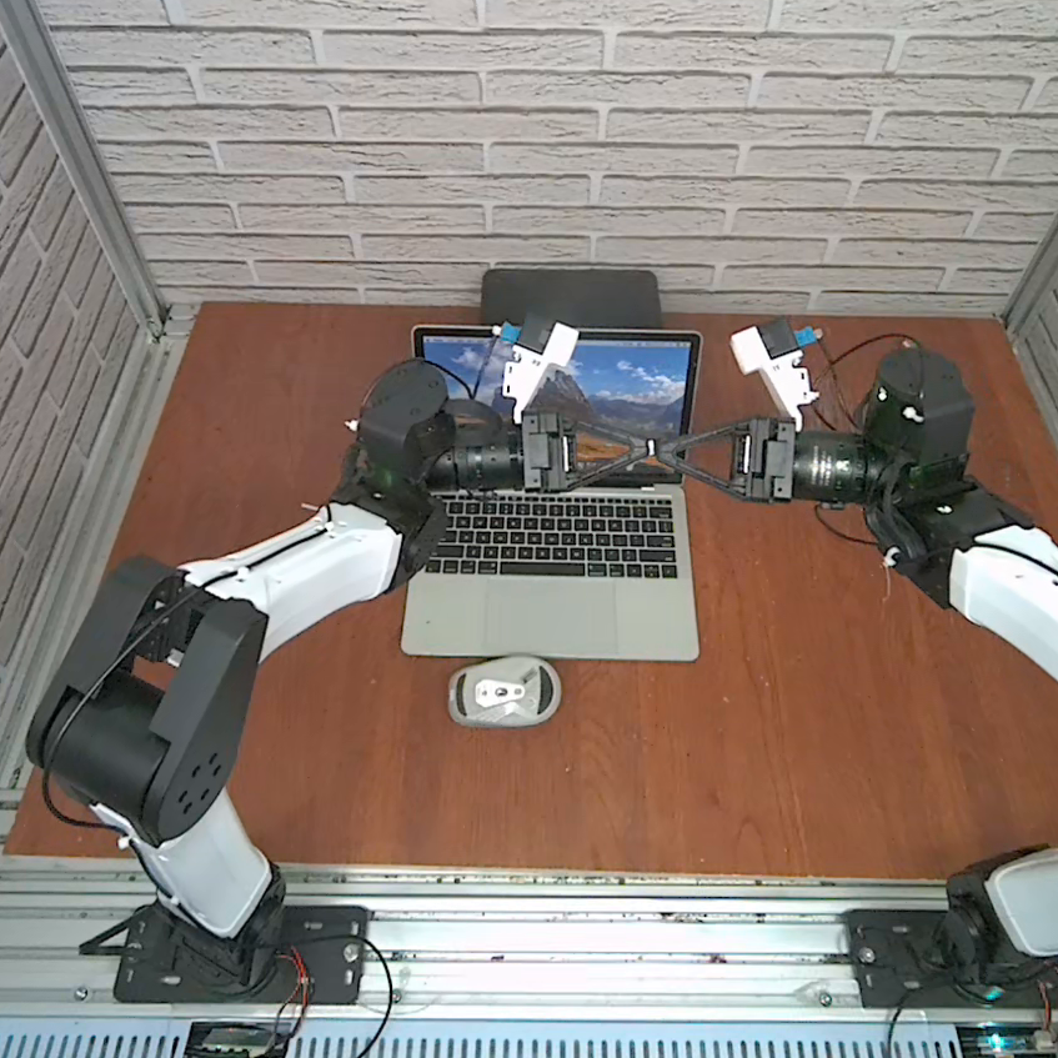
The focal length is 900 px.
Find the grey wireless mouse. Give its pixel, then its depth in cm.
(515, 690), 86.3 cm
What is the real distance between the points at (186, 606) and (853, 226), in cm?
95.3
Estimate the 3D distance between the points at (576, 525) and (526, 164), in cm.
43.6
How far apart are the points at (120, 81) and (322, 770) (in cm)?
76.5
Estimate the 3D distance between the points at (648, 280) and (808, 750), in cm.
60.7
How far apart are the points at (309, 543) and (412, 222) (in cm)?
64.7
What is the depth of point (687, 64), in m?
0.987
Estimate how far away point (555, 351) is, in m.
0.735
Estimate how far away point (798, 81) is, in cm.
100.5
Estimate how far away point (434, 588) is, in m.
0.966
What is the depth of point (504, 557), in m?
0.989
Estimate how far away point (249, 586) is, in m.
0.524
